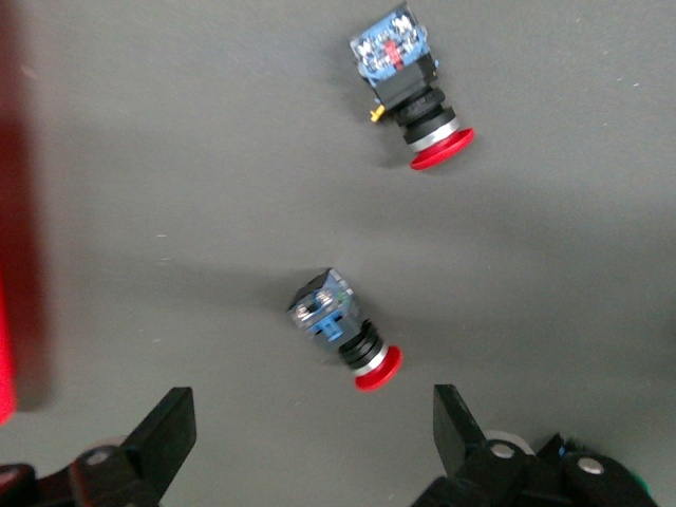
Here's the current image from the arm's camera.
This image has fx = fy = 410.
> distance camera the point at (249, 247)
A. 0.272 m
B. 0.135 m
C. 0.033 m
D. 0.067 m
A
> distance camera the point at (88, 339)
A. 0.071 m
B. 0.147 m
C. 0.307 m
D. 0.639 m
C
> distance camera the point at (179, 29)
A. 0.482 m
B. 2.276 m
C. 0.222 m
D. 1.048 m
C
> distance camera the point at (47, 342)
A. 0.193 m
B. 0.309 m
B
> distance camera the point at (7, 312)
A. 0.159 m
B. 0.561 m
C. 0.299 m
C
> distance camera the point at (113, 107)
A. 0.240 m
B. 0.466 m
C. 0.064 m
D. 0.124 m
A
